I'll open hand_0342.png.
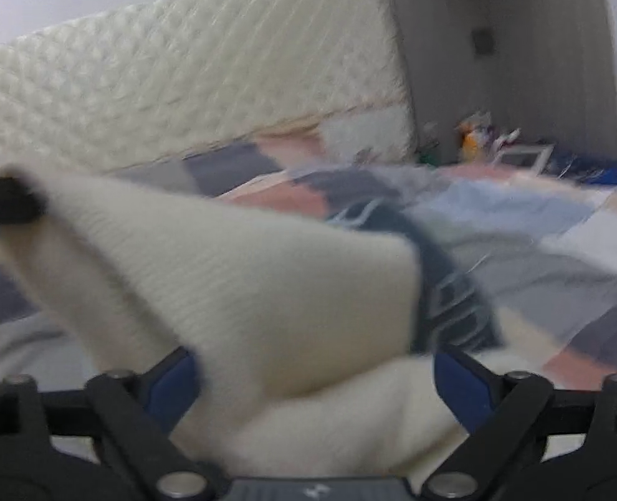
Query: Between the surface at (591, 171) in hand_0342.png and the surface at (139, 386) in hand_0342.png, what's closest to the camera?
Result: The surface at (139, 386) in hand_0342.png.
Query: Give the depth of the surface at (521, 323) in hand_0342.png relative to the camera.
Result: 15.9 inches.
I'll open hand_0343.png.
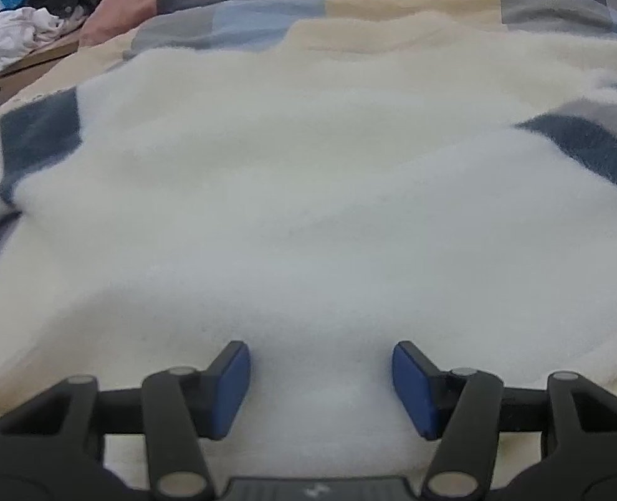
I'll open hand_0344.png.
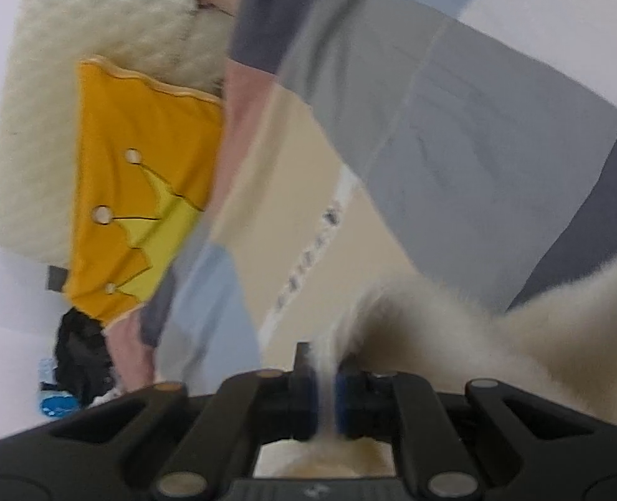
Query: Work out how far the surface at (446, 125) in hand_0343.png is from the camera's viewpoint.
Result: 10.9 inches.
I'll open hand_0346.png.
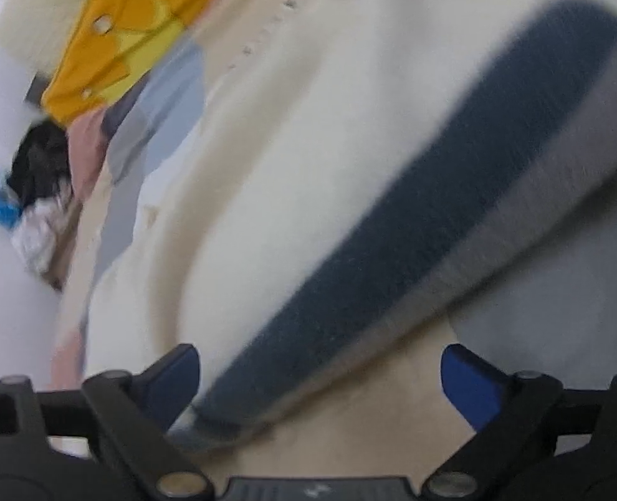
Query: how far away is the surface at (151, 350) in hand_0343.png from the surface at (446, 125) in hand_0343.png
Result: 8.7 inches.
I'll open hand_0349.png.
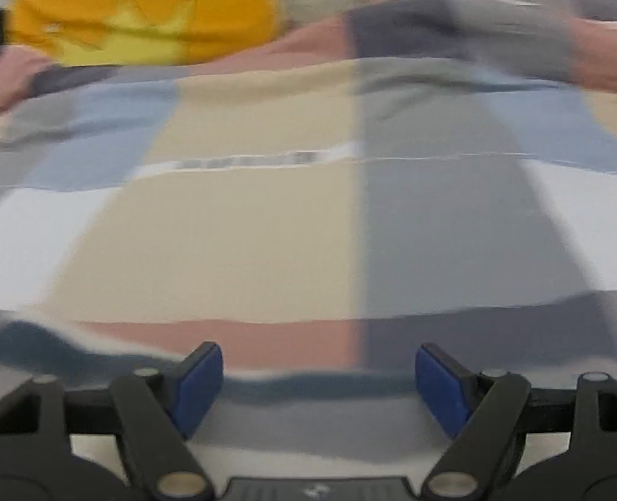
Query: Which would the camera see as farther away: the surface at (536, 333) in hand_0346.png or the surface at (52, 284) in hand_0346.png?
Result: The surface at (52, 284) in hand_0346.png.
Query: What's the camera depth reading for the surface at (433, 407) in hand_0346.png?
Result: 7.2 inches.
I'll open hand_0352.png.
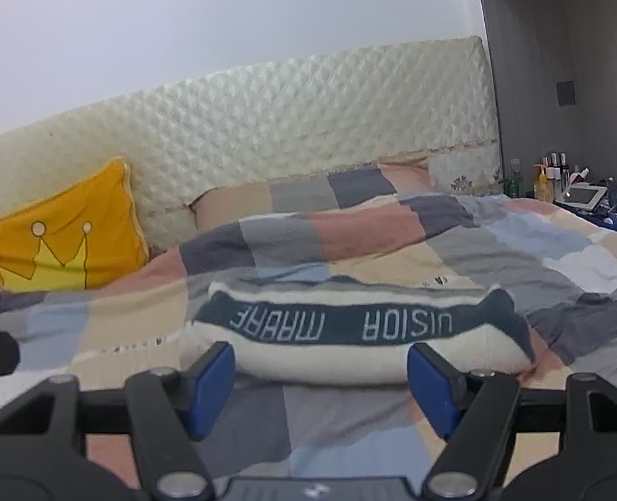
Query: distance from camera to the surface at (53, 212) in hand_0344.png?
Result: 40.7 inches.
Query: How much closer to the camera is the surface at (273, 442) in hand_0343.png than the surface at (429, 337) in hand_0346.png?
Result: 2.6 inches.
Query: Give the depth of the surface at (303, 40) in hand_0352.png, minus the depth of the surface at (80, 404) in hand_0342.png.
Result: 52.0 inches.
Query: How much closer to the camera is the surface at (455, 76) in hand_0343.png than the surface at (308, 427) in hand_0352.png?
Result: 8.3 inches.
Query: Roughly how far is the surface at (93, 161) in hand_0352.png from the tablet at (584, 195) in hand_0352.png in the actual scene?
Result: 63.5 inches.
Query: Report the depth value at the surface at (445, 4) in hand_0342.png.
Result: 46.6 inches.
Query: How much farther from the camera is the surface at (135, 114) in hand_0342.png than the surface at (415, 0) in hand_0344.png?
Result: 21.1 inches.
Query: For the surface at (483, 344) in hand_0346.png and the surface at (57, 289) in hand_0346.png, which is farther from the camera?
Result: The surface at (57, 289) in hand_0346.png.
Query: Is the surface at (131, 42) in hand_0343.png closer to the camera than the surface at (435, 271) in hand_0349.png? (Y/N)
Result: N.
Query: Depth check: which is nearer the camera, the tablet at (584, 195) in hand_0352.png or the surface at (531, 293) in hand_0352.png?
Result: The surface at (531, 293) in hand_0352.png.
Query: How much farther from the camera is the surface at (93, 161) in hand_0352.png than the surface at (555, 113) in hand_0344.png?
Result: 42.0 inches.
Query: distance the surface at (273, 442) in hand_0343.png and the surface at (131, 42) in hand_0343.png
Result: 28.7 inches.
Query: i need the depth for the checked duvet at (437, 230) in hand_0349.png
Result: 13.4 inches.
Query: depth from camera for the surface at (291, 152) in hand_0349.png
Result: 18.2 inches.
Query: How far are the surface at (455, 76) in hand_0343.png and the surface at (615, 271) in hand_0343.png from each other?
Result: 9.1 inches.
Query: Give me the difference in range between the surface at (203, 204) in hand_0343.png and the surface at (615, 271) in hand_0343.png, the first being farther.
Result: 3.8 inches.
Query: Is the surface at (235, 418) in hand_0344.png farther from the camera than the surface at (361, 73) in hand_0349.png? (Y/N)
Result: N.
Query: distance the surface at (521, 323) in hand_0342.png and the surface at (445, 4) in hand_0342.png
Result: 44.4 inches.
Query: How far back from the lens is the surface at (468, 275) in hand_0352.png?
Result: 34.9 inches.
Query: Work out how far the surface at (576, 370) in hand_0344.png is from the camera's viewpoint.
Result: 5.6 inches.
